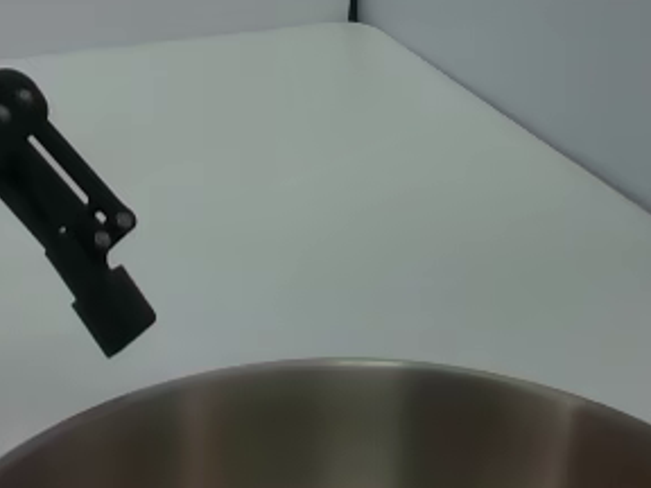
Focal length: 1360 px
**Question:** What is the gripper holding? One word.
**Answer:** Nothing

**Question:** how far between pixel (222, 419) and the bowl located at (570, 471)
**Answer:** ~3.7 inches

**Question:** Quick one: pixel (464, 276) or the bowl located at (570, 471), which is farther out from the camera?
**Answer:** Pixel (464, 276)

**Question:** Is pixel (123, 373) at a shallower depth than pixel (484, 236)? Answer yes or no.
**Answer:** Yes

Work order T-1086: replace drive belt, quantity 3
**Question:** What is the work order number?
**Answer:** T-1086

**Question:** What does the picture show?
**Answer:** A black gripper finger is over a white surface, with the curved rim of a shiny metallic object at the bottom of the view.

